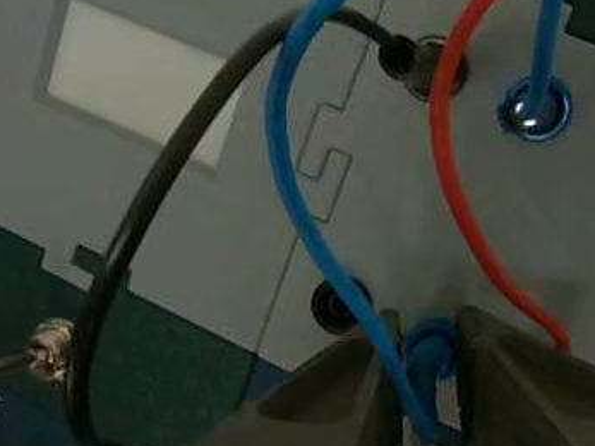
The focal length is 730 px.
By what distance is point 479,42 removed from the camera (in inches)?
5.64

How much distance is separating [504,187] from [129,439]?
0.378 feet

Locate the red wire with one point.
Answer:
(489, 259)

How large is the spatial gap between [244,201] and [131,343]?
4.9 centimetres

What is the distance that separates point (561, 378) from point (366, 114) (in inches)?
2.98

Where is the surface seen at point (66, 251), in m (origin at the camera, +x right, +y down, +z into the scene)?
(-0.057, 0.007, 0.190)

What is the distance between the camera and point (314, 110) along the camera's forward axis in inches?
6.26

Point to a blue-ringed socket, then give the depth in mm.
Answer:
(535, 110), 136 mm

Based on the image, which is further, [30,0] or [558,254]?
[30,0]

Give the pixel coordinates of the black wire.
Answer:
(129, 242)

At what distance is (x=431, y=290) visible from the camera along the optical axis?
15.6cm

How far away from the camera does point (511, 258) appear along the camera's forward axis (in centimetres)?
14.8

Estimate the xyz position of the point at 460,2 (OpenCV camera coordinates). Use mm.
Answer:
(33, -44, 143)

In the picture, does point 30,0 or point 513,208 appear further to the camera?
point 30,0

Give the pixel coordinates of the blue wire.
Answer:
(295,52)

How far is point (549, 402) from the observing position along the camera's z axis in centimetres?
8.9

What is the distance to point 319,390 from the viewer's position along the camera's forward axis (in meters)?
0.10

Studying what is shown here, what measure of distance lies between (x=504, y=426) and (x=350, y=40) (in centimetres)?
8.7

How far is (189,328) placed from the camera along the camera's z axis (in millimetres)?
180

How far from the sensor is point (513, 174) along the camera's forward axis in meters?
0.14

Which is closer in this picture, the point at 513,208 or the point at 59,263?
the point at 513,208
